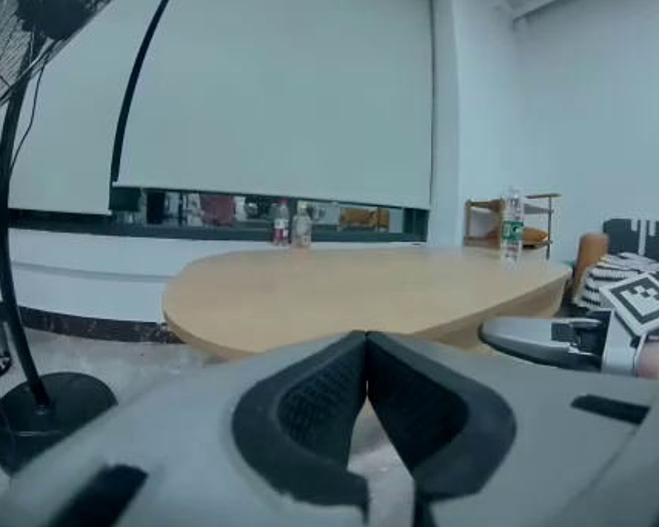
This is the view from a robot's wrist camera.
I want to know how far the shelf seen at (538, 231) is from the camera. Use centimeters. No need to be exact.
114 centimeters
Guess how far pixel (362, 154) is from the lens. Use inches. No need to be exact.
46 inches
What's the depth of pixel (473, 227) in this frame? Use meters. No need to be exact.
1.32 meters
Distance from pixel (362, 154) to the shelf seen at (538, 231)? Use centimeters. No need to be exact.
124 centimeters
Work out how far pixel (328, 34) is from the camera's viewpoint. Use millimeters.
929 millimeters
